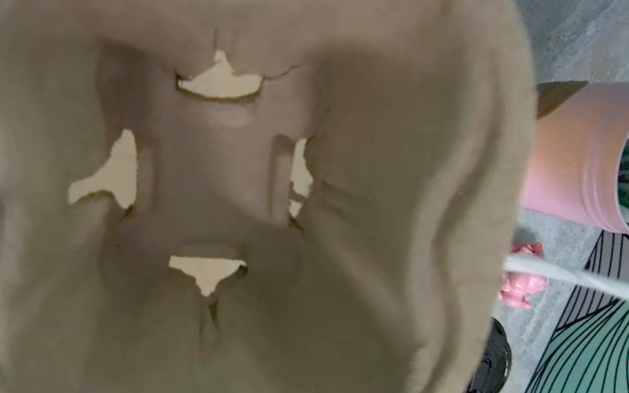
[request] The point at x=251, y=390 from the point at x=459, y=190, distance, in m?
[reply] 0.057 meters
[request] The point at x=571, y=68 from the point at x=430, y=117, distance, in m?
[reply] 0.550 meters
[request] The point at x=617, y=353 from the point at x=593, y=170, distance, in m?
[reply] 0.408 meters
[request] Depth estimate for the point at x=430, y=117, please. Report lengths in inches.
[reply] 3.4 inches
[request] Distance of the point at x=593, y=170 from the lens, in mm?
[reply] 371 millimeters
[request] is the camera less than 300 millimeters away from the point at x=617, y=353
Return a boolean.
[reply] false
